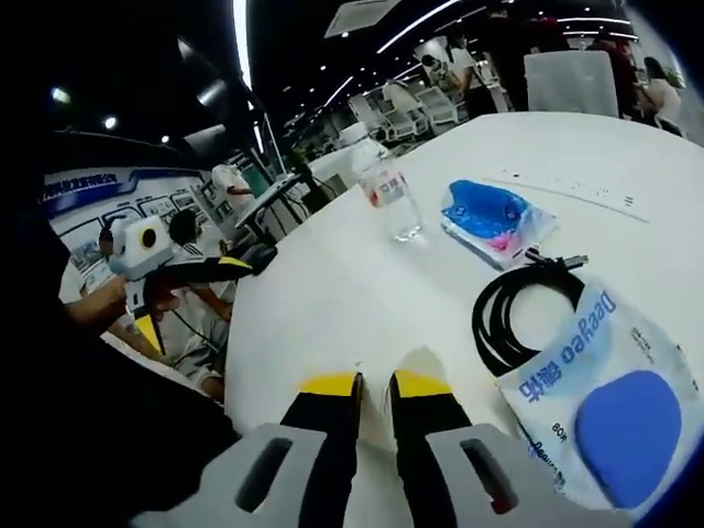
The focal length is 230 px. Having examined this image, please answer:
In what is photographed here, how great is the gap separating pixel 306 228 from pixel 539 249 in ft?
1.966

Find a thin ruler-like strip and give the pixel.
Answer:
(572, 187)

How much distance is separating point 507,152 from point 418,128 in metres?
3.602

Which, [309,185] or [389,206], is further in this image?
[309,185]

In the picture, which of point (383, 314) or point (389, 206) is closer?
point (383, 314)

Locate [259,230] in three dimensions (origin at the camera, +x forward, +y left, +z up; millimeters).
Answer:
(2086, 1091, 382)

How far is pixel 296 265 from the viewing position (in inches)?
19.51

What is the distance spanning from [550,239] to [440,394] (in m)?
0.234

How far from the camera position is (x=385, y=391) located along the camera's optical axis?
19.0 centimetres

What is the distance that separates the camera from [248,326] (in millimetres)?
410

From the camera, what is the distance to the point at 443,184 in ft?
1.449

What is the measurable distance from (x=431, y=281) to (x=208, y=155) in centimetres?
177.2

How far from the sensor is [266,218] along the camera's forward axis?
1.945 metres

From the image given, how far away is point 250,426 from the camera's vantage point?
217 millimetres

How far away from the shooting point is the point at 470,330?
19.3 cm

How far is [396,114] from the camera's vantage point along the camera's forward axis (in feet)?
10.913

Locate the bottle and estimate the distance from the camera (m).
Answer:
(394, 197), 0.299 m

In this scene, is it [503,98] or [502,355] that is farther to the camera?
[503,98]

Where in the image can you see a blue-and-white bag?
(600, 385)

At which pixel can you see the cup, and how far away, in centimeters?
(422, 360), 19.7 centimeters

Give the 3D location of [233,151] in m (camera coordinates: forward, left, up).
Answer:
(1.366, 1.024, 0.885)
